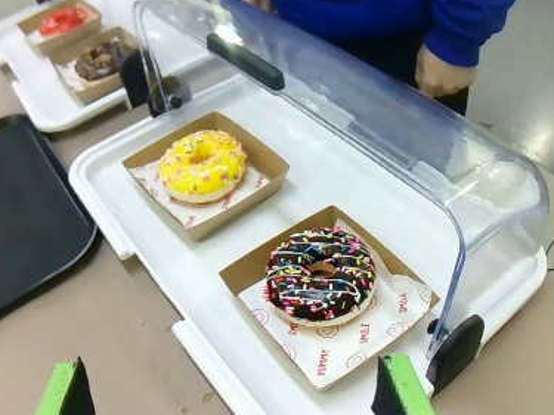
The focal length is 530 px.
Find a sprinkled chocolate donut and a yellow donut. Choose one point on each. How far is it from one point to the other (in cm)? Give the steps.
Sprinkled chocolate donut: pixel (319, 272), depth ≈ 44.1 cm
Yellow donut: pixel (204, 164), depth ≈ 55.5 cm
Offset in the image plane ≈ 14.7 cm
Depth offset = 55.5 - 44.1 = 11.4 cm
Distance = sqrt(offset in the image plane^2 + depth offset^2) = sqrt(14.7^2 + 11.4^2) = 18.6 cm
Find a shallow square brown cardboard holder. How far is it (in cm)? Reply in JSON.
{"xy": [263, 160], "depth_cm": 56.3}
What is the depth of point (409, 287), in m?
0.44
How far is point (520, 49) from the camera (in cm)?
216.1
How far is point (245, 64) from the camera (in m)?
0.39
